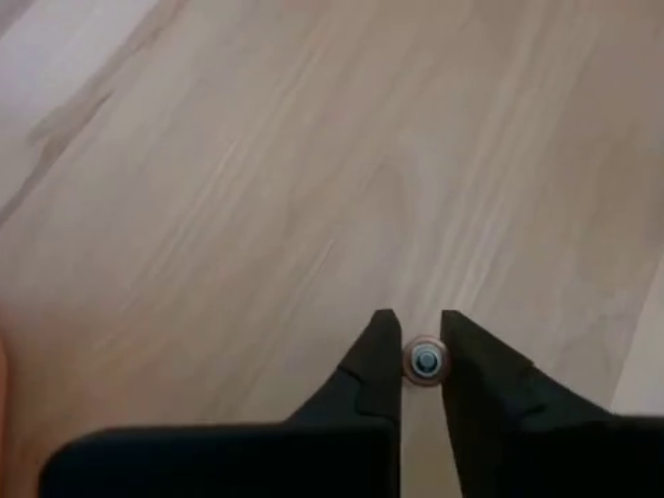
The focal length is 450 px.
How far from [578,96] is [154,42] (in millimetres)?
152

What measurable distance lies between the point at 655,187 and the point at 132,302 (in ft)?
0.559

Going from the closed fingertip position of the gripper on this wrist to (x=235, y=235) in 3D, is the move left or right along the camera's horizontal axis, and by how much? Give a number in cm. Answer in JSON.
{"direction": "left", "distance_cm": 5.0}

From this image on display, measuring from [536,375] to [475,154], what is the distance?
9.6 cm

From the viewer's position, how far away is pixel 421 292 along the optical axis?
0.441 feet

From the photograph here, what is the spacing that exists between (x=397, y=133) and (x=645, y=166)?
85 mm

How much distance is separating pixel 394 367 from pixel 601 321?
3.40 inches

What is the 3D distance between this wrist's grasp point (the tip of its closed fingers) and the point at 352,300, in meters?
0.031

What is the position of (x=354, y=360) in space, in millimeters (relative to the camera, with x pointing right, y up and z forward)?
(4, -19, 78)

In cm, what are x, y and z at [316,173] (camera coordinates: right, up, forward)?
(-0.5, 2.4, 14.8)

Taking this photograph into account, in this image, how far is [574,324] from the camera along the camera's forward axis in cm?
12.9

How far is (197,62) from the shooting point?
0.533 feet

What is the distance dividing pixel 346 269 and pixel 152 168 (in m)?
0.071

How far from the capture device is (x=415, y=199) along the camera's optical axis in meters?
0.143

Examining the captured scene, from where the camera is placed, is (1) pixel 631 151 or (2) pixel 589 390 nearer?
(2) pixel 589 390

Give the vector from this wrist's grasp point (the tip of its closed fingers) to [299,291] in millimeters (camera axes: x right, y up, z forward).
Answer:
(-30, 6, 29)

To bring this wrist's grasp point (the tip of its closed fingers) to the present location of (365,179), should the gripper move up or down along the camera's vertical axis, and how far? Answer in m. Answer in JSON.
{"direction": "up", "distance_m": 0.042}

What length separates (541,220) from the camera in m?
0.139

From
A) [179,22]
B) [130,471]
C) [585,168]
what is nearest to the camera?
[130,471]

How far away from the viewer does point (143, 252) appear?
0.142 metres

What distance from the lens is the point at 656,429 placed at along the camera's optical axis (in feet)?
0.108

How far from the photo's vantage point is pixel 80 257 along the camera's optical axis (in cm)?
14.3

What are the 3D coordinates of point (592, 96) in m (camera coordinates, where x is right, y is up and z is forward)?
(0.093, 0.054, 0.152)

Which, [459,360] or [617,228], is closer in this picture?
[459,360]

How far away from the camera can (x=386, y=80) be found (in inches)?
6.18

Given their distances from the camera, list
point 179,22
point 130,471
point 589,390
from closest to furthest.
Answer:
1. point 130,471
2. point 589,390
3. point 179,22

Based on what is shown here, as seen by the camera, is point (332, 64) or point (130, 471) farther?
point (332, 64)
